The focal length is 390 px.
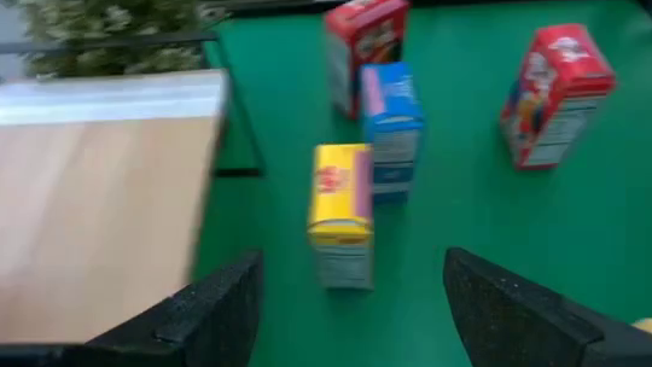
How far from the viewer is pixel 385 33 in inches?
15.55

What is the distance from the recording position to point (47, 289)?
0.718 ft

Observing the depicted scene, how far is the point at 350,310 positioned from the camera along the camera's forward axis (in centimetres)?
34.7

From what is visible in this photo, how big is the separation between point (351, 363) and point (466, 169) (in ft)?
0.76

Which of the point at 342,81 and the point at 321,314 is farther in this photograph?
the point at 342,81

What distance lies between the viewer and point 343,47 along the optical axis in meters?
0.39

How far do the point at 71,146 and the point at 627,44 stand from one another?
2.078 ft

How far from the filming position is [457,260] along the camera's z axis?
3.87 inches

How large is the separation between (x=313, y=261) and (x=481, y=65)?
0.33 metres

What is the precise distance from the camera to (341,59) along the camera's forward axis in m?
0.40

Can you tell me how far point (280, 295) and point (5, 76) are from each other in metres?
0.30

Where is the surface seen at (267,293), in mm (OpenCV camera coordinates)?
(-55, 103, 360)

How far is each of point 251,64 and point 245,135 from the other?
0.413 feet

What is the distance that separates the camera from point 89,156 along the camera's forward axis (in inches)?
10.66

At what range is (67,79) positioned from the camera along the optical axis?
0.32 m

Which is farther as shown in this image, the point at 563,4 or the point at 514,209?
the point at 563,4

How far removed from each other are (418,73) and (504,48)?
121 millimetres

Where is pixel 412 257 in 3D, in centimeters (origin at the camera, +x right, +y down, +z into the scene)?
(8.2, 7.1, 37.1)

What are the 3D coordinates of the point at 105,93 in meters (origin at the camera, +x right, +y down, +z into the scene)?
(-0.172, -0.070, 0.303)

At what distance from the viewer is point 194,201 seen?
24.6 cm

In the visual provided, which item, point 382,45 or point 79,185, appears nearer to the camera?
point 79,185

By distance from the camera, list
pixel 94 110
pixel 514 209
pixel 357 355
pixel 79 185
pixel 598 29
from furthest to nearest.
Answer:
pixel 598 29 → pixel 514 209 → pixel 357 355 → pixel 94 110 → pixel 79 185

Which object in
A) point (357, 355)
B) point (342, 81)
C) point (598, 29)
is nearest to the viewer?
point (357, 355)
